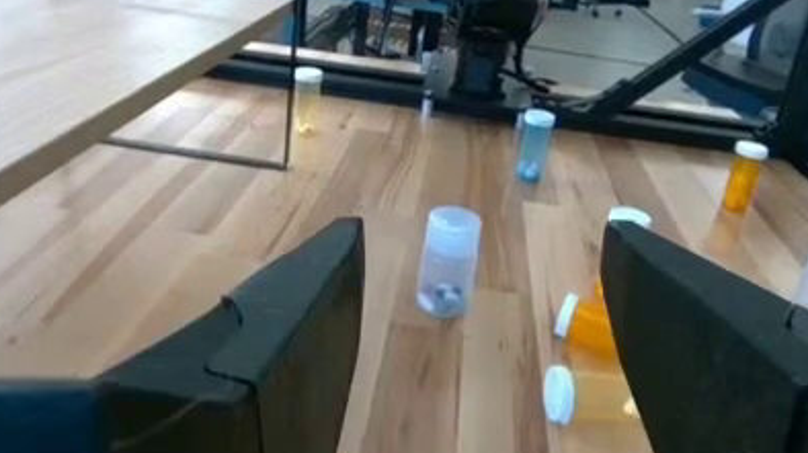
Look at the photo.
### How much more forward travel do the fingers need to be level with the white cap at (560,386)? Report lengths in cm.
17.3 cm.

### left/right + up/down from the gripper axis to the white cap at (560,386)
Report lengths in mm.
52 mm right, then 175 mm down.

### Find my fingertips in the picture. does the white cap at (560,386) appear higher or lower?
Lower.

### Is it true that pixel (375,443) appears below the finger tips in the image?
Yes.

